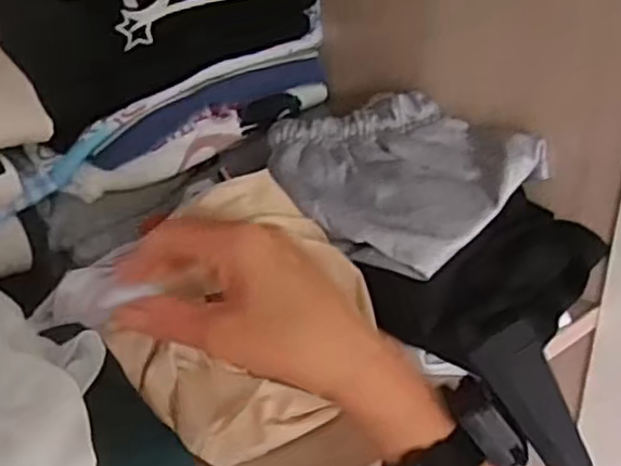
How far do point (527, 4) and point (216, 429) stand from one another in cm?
36.6

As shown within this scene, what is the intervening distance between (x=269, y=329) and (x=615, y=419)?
0.358 metres

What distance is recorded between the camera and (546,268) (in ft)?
1.679

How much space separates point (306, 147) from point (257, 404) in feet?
0.724

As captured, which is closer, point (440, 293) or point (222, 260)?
point (222, 260)

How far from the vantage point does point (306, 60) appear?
2.190ft

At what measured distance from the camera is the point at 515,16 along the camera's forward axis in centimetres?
54.2

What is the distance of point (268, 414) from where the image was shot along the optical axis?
0.421 meters

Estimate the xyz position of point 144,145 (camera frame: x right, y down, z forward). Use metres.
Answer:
(-0.131, -0.067, 0.581)

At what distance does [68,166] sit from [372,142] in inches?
9.09

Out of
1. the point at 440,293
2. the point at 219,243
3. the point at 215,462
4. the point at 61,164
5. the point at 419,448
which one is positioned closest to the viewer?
the point at 419,448

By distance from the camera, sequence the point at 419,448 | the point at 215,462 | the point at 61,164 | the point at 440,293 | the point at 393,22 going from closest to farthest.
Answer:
the point at 419,448 < the point at 215,462 < the point at 440,293 < the point at 61,164 < the point at 393,22

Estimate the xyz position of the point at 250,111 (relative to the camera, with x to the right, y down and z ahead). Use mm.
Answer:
(-51, -103, 636)

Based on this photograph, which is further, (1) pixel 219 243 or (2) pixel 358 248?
(2) pixel 358 248

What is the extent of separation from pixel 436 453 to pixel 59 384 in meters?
0.183

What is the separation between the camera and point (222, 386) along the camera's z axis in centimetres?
43.7

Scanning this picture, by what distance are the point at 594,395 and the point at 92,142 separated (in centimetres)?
43.6

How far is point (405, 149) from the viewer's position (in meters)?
0.561

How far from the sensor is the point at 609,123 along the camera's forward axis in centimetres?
50.1

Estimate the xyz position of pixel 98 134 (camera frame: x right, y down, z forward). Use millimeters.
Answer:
(-159, -72, 553)

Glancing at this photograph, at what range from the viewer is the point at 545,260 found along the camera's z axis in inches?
20.30

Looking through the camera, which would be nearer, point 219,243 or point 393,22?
point 219,243

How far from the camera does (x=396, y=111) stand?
58.9cm
